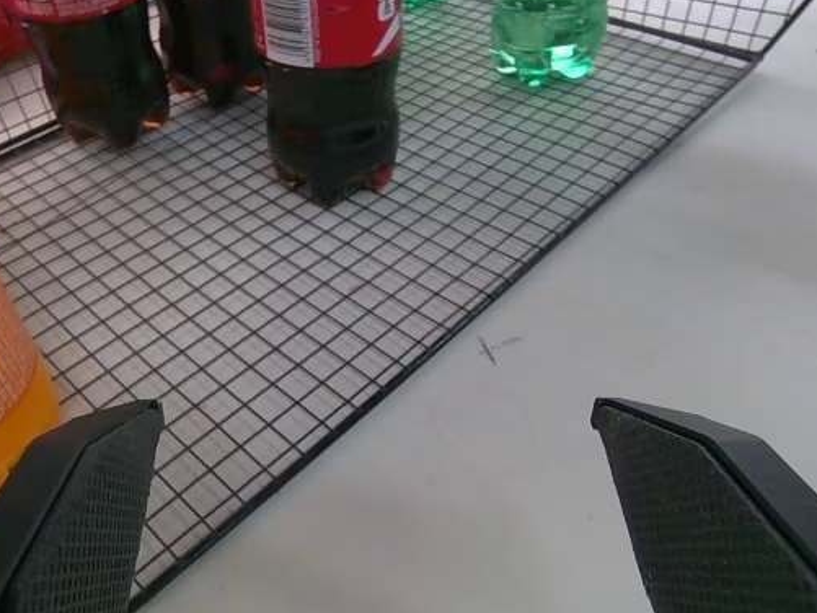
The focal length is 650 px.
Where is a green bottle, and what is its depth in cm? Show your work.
Pixel: (550, 13)
Endpoints: (493, 20), (605, 27)
Apparent size = sqrt((605 - 493)^2 + (27 - 20)^2) = 112 px
True size ≈ 5.9 cm
Depth = focal length * true size / apparent size = 650 * 5.9 / 112 = 34.2 cm
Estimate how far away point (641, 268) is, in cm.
25.7
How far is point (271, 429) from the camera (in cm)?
21.8
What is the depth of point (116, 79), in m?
0.308
